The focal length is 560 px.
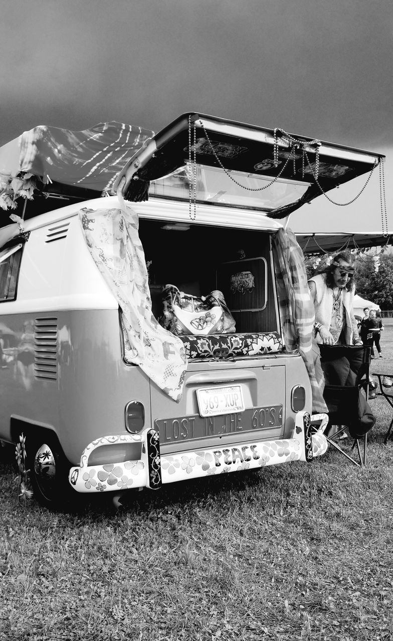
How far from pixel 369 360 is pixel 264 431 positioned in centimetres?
145

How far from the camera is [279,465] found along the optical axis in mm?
5188

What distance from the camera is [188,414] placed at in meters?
3.72

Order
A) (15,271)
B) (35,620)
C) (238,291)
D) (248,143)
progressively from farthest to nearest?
(238,291) → (15,271) → (248,143) → (35,620)

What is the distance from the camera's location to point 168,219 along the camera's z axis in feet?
13.1

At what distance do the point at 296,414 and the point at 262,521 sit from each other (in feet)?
2.75

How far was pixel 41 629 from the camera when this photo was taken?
8.33 ft

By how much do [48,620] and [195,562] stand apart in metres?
0.90

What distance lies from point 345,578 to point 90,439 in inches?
64.3

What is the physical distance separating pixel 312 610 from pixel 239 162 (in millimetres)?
2722

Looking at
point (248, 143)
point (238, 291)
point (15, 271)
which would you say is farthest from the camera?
point (238, 291)

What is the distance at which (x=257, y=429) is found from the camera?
4.07 meters

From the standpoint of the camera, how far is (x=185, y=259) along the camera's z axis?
556 cm

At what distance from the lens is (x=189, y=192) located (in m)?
4.02

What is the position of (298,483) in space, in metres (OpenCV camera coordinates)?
(0.84, 1.35, 4.63)

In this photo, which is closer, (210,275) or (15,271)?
(15,271)

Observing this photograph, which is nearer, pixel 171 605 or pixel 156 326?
pixel 171 605

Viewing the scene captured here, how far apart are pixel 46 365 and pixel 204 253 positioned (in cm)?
226

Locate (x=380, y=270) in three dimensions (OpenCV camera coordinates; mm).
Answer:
(18967, -5187, 57500)

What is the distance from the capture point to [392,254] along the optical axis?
1998 cm

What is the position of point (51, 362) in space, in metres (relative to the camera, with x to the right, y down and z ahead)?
(-0.93, 0.27, 3.60)

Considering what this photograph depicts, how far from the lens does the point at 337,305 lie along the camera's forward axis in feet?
18.4

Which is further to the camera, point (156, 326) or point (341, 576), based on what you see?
point (156, 326)
